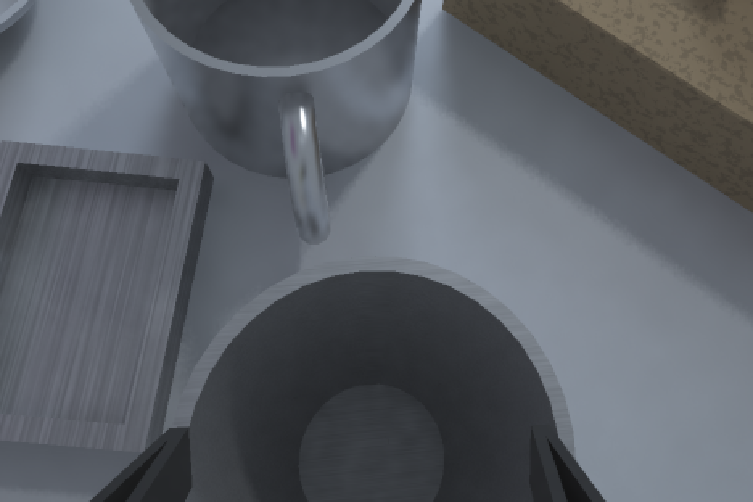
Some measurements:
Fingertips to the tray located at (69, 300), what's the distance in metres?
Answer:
0.171 m
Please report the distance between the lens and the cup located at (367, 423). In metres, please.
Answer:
0.235 m
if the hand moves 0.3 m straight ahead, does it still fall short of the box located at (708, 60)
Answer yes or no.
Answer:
No
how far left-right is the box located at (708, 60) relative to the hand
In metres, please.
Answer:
0.105 m right
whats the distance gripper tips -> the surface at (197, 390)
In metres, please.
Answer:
0.041 m
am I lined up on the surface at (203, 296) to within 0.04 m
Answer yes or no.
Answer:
No
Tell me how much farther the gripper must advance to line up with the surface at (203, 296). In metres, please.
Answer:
0.138 m
